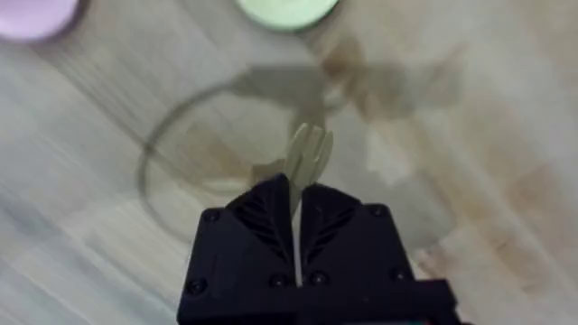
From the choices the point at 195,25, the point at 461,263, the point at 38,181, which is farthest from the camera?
the point at 461,263

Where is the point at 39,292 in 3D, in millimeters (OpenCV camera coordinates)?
(-207, 110, 269)

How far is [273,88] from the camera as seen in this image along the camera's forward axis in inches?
9.34

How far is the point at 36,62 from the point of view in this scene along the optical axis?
221 millimetres

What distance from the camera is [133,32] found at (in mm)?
220

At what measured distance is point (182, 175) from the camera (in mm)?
251

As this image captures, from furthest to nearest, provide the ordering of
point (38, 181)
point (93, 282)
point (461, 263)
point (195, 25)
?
point (461, 263), point (93, 282), point (38, 181), point (195, 25)

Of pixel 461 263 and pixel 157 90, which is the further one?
pixel 461 263

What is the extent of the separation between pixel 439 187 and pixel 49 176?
302mm

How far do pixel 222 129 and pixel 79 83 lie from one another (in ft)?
0.333

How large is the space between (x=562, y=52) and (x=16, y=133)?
40.1 cm

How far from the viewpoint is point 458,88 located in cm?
24.7

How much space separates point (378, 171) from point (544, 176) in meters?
0.142

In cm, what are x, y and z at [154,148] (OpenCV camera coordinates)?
(-10.2, -0.7, 24.4)

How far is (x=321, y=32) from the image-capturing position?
22.9 centimetres

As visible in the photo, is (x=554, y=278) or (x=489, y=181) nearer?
(x=489, y=181)

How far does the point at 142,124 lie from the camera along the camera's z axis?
238 millimetres

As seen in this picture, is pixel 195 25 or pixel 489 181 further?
pixel 489 181

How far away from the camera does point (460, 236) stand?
28.6cm

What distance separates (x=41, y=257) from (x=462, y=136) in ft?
1.137

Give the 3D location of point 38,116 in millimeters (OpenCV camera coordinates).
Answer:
(-179, -29, 231)

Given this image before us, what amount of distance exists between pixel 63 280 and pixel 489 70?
1.220 feet

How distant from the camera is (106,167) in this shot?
0.245 metres
